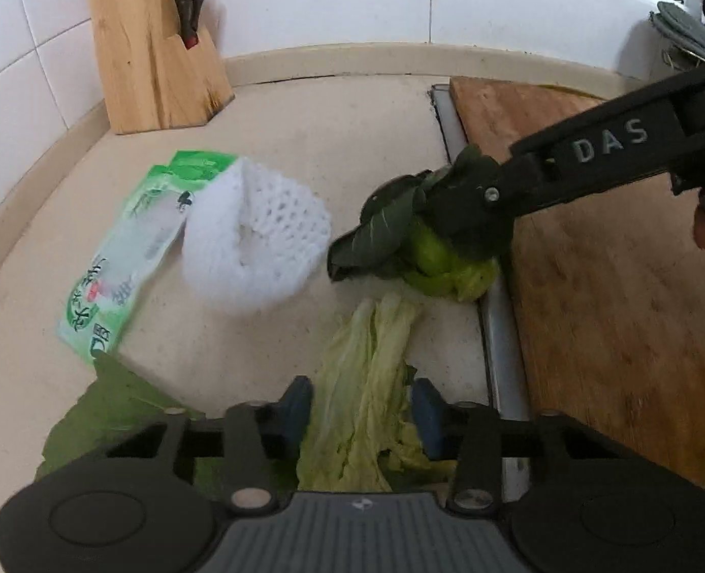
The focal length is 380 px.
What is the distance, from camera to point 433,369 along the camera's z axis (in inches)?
6.88

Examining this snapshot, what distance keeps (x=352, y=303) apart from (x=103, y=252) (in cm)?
17.7

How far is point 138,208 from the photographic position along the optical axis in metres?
0.232

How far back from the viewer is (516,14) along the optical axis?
13.28 inches

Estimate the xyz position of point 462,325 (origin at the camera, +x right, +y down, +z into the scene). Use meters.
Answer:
(0.056, 0.020, 0.188)

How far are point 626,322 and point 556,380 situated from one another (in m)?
0.057

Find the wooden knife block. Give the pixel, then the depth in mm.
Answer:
(151, 57), 300 mm

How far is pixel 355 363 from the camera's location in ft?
0.507

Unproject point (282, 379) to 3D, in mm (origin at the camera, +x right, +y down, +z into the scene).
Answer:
(-34, 45, 177)

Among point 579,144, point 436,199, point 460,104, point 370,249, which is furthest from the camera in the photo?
point 460,104

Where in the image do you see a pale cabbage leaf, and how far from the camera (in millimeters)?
(363,393), 145 millimeters

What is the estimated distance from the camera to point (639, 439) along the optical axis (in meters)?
0.118

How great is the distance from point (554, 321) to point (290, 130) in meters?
0.286

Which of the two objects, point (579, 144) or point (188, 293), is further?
point (188, 293)

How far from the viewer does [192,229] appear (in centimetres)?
19.3

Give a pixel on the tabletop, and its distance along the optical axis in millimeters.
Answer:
[349, 148], 304 millimeters

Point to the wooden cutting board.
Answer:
[637,301]

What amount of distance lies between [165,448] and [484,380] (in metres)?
0.143

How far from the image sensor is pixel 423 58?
1.292 feet

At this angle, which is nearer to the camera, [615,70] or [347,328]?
[347,328]

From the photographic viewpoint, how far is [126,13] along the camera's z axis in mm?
257
